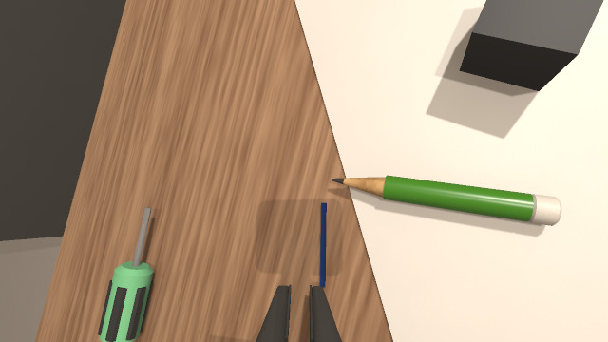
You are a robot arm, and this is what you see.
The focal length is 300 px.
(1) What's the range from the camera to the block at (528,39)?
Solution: 0.104 metres.
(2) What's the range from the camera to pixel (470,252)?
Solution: 0.132 metres.
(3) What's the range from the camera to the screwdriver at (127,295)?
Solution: 0.174 metres.
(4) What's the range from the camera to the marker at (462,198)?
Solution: 0.125 metres.
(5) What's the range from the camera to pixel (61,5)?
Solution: 0.416 metres.
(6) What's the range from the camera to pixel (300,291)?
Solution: 0.158 metres.
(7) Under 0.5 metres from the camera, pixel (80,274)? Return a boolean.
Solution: True
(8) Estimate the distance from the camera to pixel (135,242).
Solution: 0.201 metres.
